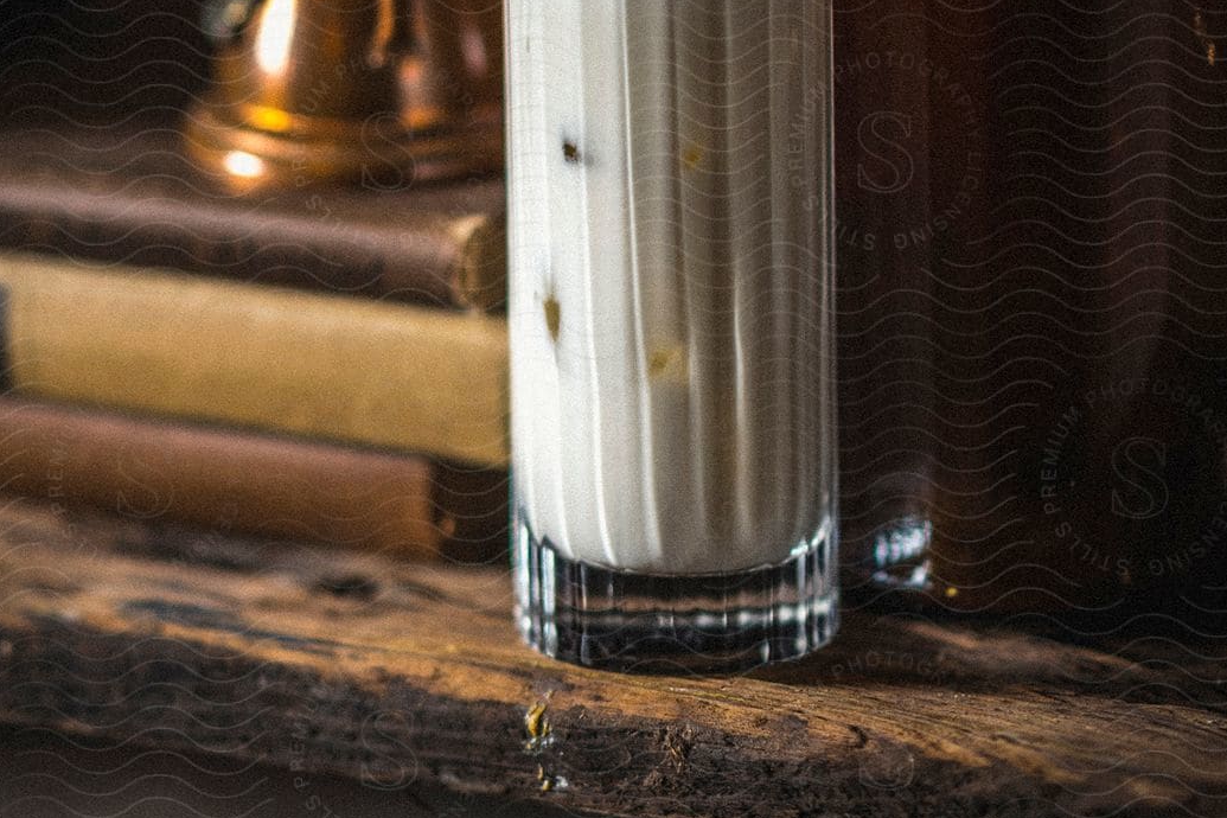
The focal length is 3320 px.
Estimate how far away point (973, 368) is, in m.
0.615
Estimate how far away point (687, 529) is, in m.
0.594
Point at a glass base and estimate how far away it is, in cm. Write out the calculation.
Position in the image: (675, 609)
Opposite edges: (517, 605), (832, 613)
Span in pixels = sqrt((832 - 517)^2 + (613 - 605)^2) = 315 px
True span ≈ 5.8 cm
Distance from the camera = focal length * true span / span in pixels = 3320 * 5.8 / 315 = 61.1 cm
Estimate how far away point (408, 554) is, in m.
0.656
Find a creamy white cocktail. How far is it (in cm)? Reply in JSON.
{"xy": [666, 178], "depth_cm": 57.7}
